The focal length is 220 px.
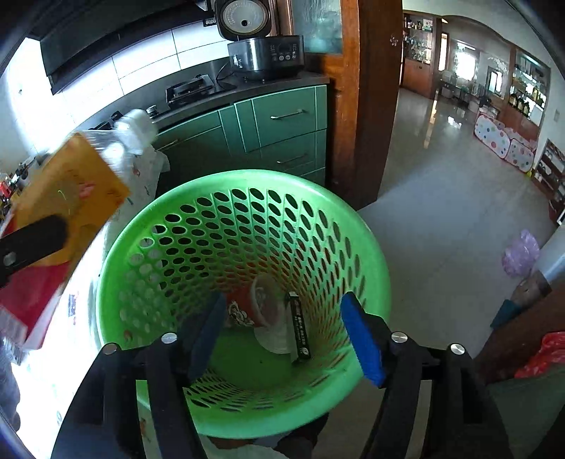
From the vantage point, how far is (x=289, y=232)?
29.3cm

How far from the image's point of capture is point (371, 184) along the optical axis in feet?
3.642

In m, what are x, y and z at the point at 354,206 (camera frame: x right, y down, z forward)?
(0.413, -0.196, 1.175)

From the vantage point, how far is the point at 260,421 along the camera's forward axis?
9.6 centimetres

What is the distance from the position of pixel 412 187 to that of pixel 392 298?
0.903 meters

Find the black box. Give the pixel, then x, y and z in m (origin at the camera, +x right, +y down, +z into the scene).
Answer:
(299, 328), at (0.028, 0.138, 0.320)

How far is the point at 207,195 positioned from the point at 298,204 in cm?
11.4

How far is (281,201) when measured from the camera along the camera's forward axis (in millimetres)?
268

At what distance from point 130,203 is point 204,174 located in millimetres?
505

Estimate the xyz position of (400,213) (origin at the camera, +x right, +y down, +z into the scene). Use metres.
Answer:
(0.732, -0.165, 1.188)

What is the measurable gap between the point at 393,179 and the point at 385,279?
1.515m

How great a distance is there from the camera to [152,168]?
47.4 centimetres

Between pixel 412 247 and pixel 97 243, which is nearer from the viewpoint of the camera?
pixel 97 243

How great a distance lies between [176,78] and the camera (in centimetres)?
78.9

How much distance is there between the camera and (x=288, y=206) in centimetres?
26.8

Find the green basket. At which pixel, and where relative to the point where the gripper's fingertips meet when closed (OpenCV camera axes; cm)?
[367, 254], offset (7.5, -2.4, 5.2)

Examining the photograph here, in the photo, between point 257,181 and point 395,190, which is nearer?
point 257,181

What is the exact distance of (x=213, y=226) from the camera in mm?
291

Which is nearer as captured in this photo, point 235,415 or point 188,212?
point 235,415
